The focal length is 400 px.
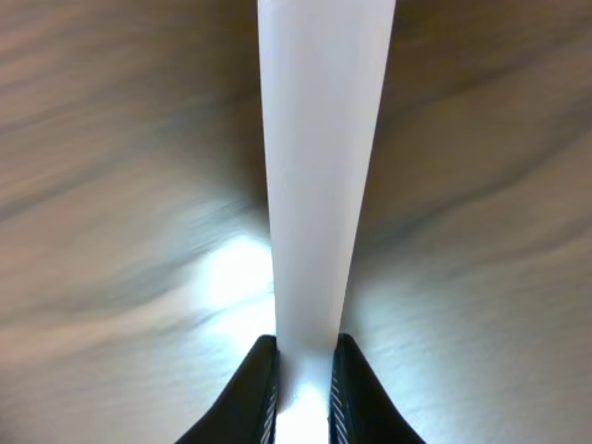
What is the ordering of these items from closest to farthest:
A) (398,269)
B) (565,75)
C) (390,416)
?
(390,416) → (565,75) → (398,269)

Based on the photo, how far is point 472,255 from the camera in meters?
0.104

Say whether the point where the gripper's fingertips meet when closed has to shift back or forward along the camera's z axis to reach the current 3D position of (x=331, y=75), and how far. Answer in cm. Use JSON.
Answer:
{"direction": "back", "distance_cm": 2.5}

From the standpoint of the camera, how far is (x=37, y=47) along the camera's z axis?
0.094 m

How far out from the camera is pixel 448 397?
124mm

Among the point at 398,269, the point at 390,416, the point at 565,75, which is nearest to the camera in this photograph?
the point at 390,416

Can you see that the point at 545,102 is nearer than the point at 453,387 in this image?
Yes

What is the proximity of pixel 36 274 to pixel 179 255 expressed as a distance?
0.046 metres

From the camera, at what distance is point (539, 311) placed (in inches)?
4.29

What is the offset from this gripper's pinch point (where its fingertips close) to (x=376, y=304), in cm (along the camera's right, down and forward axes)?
(2.2, -1.1, 1.8)

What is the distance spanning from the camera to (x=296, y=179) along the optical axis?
7.9cm

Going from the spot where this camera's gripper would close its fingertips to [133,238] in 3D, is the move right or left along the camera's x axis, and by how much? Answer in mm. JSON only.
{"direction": "left", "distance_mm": 47}

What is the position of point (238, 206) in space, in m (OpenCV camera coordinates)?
(-0.015, -0.004, 0.105)

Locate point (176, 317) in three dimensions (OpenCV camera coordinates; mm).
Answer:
(-36, 29, 122)

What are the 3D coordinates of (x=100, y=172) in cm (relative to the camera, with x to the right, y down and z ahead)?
(-5.1, -1.3, 10.5)

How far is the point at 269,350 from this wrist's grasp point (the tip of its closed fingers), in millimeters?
11

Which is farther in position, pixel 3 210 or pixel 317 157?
pixel 3 210

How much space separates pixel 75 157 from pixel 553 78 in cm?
11.6

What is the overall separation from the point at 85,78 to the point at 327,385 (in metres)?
0.094

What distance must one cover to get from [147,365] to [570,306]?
128 millimetres

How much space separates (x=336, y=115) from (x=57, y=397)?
14.1cm

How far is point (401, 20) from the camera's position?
84mm

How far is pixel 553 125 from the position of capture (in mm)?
89

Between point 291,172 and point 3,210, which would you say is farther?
point 3,210

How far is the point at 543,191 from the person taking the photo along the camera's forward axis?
96mm

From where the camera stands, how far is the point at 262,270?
0.368 feet
